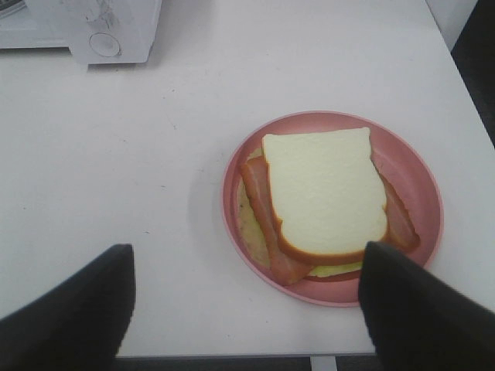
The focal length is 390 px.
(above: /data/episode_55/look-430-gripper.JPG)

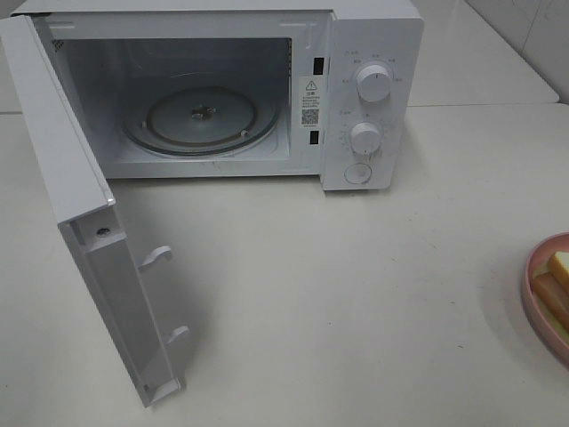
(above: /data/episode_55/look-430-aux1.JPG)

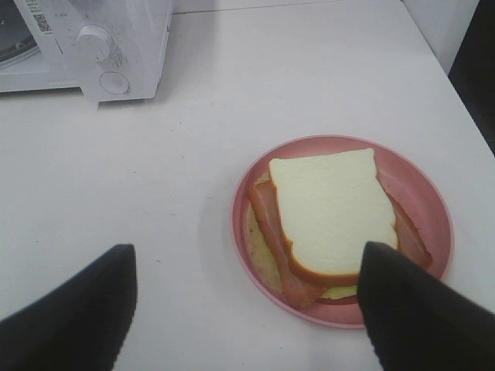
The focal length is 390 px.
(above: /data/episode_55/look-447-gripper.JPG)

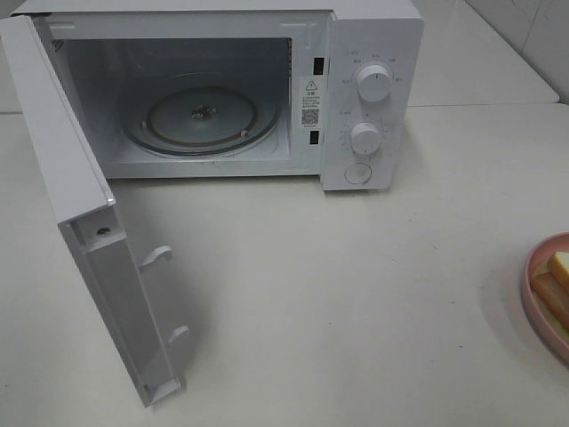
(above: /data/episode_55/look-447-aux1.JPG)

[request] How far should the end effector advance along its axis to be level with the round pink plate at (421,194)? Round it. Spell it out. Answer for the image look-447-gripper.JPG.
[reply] Twenty-five centimetres.
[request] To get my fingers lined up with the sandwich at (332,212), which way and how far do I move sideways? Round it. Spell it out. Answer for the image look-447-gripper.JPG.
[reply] Right by eight centimetres.
